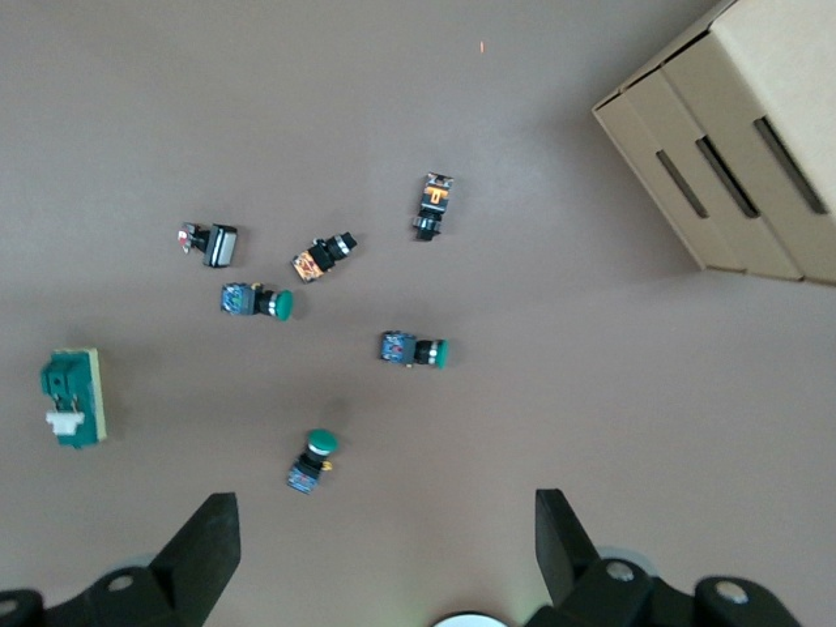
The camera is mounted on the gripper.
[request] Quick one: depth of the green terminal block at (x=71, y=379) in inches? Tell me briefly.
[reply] 23.6 in from the camera.
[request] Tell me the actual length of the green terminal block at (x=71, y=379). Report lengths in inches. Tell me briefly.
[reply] 4.9 in, roughly.
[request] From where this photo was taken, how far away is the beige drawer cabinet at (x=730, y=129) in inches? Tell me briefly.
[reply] About 15.7 in from the camera.
